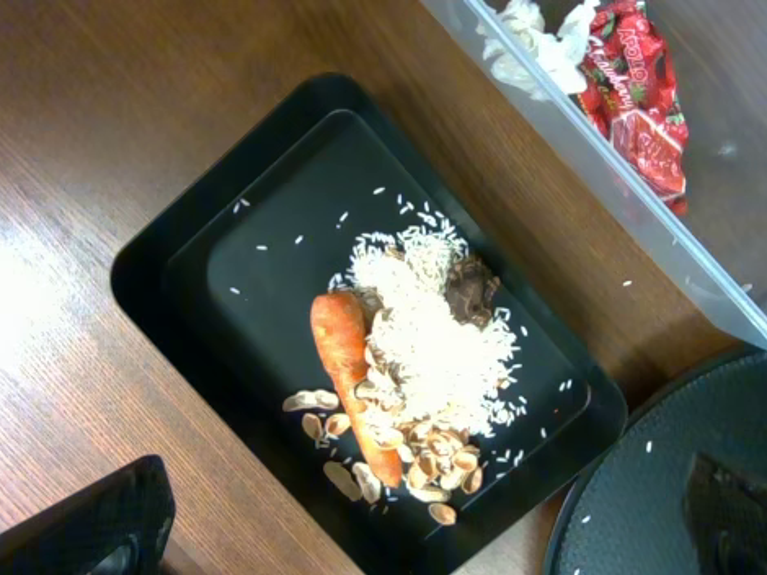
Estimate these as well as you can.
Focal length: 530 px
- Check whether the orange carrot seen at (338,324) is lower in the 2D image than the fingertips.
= no
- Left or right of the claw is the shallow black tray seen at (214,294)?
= left
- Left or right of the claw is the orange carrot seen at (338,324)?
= left
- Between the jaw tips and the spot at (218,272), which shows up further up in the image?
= the spot at (218,272)
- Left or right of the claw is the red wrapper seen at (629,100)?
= right
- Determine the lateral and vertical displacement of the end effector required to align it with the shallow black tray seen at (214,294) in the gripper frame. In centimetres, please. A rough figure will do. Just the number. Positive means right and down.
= -14, 7
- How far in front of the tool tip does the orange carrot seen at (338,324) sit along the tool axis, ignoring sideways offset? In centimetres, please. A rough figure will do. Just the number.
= 20
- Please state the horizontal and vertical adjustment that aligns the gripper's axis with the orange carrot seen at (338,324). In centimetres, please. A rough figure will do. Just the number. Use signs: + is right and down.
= -5, 8
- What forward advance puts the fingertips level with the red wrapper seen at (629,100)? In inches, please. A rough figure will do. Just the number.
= 10
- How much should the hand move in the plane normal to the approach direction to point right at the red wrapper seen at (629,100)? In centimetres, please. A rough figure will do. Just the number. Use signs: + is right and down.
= 12, -4
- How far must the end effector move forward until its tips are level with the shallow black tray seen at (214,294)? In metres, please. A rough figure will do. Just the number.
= 0.23
